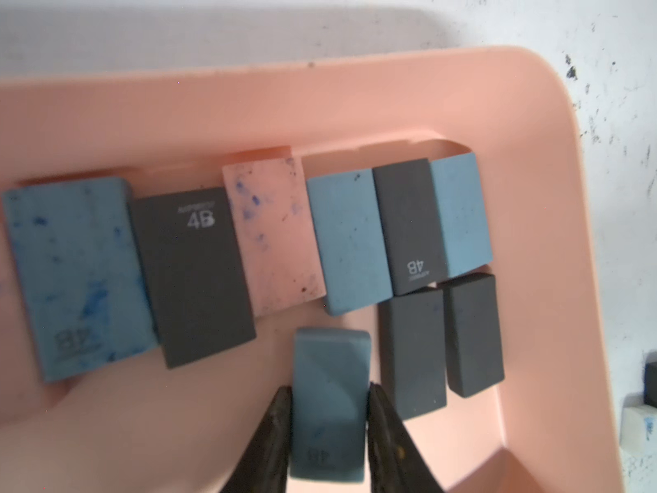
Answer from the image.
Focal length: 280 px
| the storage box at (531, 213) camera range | 4.1 inches |
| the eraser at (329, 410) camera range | 3.4 inches |
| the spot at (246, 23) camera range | 3.6 inches |
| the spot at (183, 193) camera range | 3.0 inches |
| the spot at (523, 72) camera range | 3.3 inches |
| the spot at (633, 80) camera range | 6.8 inches |
